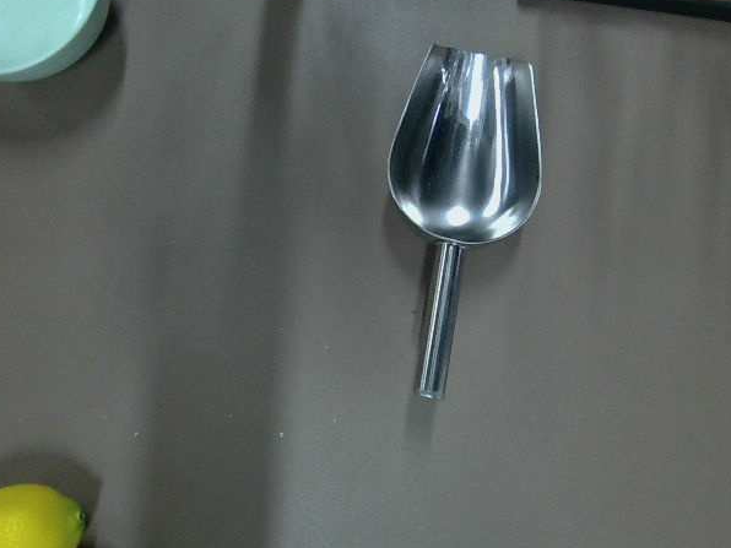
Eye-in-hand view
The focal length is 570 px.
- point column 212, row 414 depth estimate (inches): 15.0
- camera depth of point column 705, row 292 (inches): 15.4
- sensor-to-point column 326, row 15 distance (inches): 15.6
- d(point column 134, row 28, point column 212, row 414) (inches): 10.7
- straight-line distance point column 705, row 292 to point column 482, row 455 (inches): 7.5
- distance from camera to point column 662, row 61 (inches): 15.7
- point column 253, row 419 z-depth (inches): 15.0
